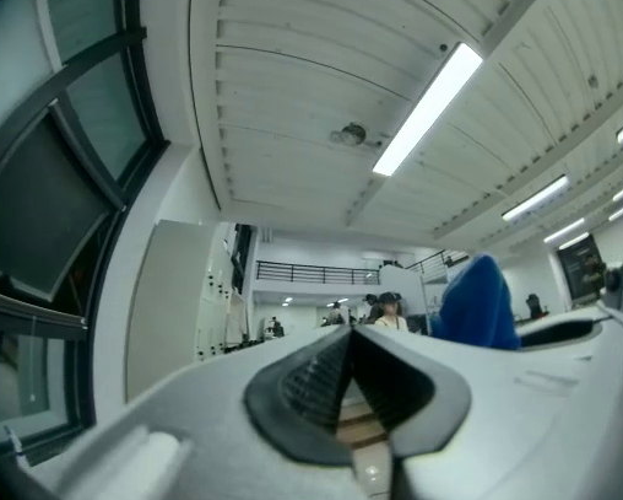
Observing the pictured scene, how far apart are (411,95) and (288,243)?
16.799 ft

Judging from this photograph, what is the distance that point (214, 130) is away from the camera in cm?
133.3

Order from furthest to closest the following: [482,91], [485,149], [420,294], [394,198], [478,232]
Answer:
[420,294], [478,232], [394,198], [485,149], [482,91]

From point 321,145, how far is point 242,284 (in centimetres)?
434.8

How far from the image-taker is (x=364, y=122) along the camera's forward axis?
126.5cm

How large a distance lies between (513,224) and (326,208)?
3.913m

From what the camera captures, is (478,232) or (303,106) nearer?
(303,106)

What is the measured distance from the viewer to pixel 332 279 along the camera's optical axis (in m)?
5.737

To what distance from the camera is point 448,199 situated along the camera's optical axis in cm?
208.9

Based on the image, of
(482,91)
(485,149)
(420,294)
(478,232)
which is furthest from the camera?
(420,294)

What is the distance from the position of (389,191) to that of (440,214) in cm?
117.4

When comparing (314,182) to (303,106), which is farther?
(314,182)

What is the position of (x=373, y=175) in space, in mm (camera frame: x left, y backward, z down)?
(-661, -1822, -817)

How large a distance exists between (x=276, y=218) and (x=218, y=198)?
74.0cm

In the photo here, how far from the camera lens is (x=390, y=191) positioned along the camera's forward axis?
80.84 inches

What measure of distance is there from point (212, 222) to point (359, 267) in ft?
16.241

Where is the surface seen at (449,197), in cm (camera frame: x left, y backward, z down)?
(-189.4, -204.5, -71.3)

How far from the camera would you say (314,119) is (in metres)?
1.292

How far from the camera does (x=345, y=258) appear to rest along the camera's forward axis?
602.3cm

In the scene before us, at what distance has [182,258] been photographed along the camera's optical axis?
38.42 inches

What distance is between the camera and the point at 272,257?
549.6 centimetres

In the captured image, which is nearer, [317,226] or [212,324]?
[212,324]

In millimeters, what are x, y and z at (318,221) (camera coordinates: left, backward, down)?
(-88, -2503, -386)
